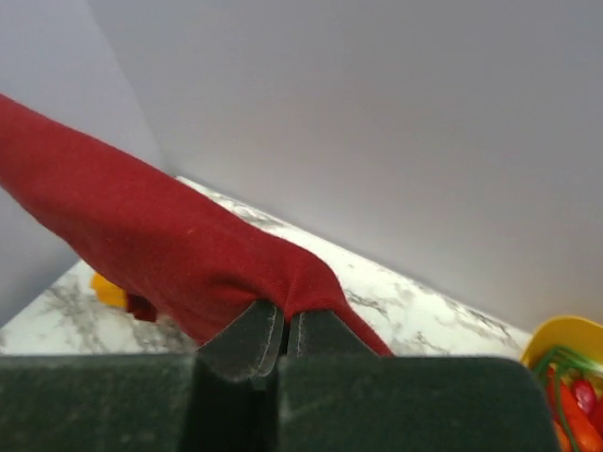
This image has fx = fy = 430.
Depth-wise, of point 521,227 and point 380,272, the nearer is point 521,227.
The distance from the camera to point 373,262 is 0.79 m.
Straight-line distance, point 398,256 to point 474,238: 0.16 m.
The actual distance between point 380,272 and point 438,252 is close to 0.13 m.
